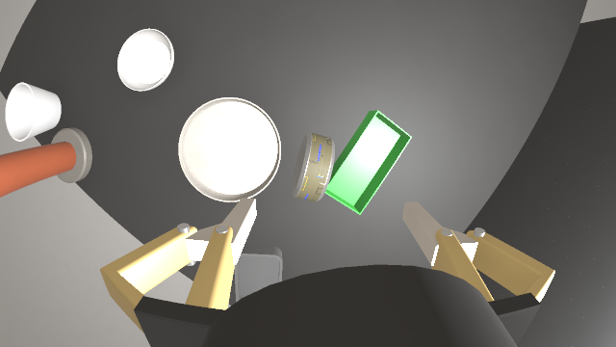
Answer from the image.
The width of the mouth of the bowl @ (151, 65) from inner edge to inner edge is 3.4 inches.
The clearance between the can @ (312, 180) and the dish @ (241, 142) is 0.9 inches.
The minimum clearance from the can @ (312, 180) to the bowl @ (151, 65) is 8.1 inches.
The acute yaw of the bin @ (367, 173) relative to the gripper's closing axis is 58°.
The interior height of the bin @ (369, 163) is 1.4 inches.
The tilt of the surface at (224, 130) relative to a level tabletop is 0°.
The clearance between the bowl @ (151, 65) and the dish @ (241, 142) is 2.5 inches.
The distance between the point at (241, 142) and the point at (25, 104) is 15.6 inches.
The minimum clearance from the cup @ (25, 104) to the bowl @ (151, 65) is 5.6 inches.
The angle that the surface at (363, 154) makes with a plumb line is 90°.
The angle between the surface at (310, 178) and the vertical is 80°.
